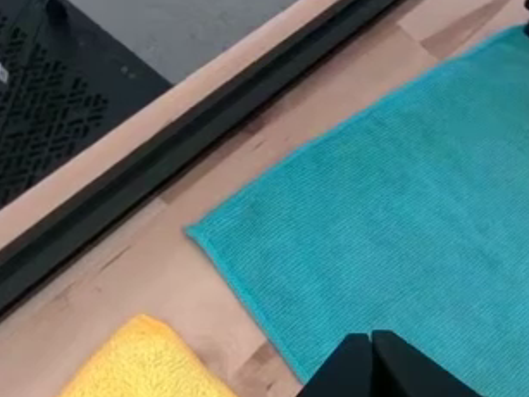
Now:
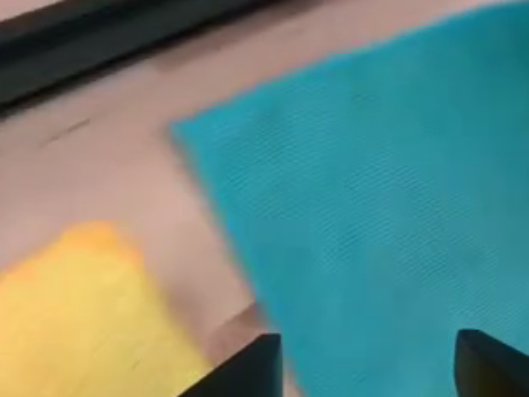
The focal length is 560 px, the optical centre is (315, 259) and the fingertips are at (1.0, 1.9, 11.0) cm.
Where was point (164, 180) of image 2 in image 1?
[189, 268]
